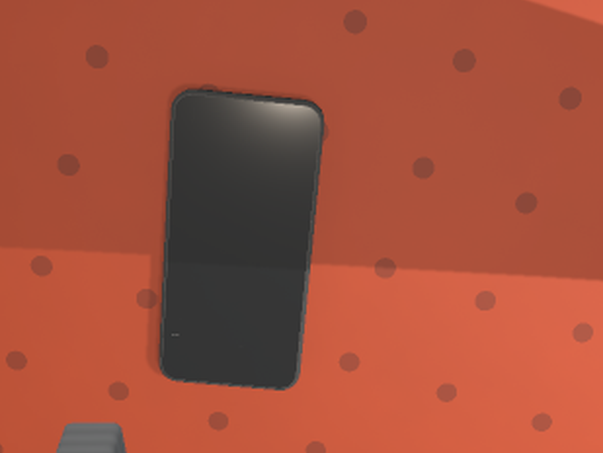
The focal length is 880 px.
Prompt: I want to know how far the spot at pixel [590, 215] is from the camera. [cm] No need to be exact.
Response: 41 centimetres

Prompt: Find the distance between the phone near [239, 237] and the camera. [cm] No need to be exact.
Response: 41 centimetres

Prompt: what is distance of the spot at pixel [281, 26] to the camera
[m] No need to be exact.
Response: 0.39 metres

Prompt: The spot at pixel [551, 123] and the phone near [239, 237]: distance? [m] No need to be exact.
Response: 0.15 metres

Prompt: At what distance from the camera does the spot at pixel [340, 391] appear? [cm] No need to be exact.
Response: 44 centimetres

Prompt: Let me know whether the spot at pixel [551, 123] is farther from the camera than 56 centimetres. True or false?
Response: false

